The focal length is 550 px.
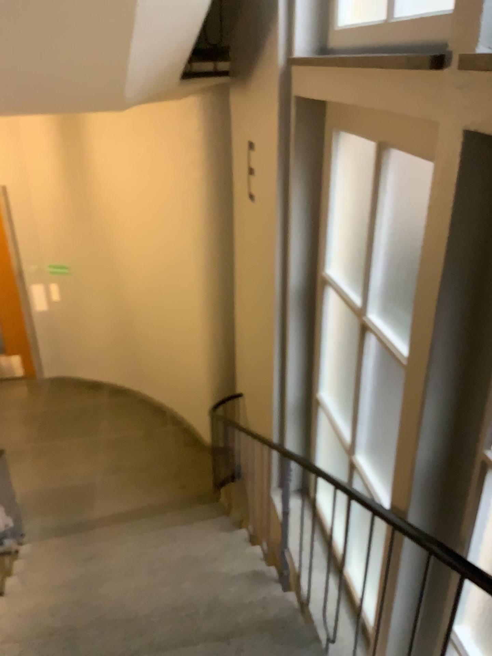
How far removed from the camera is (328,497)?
89.5 inches

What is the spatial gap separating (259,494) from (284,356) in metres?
0.89

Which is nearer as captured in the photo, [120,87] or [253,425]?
[120,87]

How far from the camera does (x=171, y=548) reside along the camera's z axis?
149 inches

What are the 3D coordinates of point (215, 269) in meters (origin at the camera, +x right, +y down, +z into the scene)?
(-0.26, -0.46, 4.88)

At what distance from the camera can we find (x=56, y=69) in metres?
2.93

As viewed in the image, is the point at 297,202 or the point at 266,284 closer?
the point at 297,202

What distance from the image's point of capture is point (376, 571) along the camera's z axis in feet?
7.10

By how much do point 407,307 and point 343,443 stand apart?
4.18ft

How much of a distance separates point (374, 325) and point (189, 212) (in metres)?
2.75

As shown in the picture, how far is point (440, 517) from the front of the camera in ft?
6.63

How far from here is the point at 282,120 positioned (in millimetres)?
3021

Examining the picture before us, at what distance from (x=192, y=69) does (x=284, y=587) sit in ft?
11.3

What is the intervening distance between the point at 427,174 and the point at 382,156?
24cm

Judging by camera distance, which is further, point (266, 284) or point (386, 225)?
point (266, 284)

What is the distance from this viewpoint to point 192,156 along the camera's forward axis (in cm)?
466

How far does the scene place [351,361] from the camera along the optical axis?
3129mm

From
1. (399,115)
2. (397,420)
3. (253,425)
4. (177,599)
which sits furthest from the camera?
(253,425)

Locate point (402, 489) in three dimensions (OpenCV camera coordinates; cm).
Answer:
(56, 60, 198)

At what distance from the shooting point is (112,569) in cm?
355

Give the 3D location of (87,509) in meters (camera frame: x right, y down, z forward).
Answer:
(-1.34, 1.60, 4.70)

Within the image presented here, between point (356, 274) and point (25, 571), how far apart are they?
2906 millimetres

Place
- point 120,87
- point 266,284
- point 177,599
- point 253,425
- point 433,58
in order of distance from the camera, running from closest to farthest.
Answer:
point 433,58 → point 177,599 → point 120,87 → point 266,284 → point 253,425
